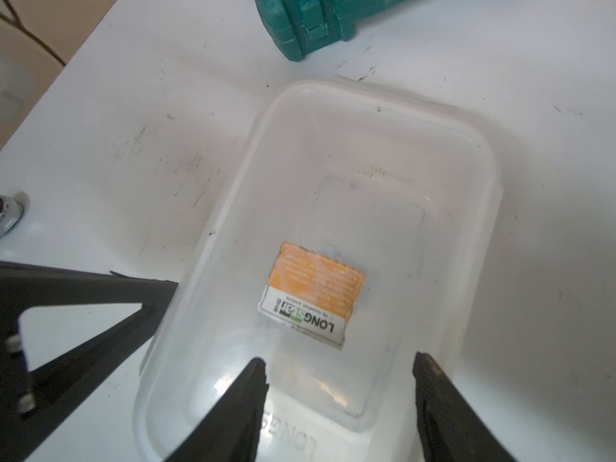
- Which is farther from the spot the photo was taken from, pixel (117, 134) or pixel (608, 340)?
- pixel (117, 134)
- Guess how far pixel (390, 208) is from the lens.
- about 187 mm
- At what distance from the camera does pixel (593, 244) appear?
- about 149 mm
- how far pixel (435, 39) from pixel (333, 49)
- about 89 mm
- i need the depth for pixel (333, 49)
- about 233 mm
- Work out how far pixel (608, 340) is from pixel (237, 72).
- about 339 mm
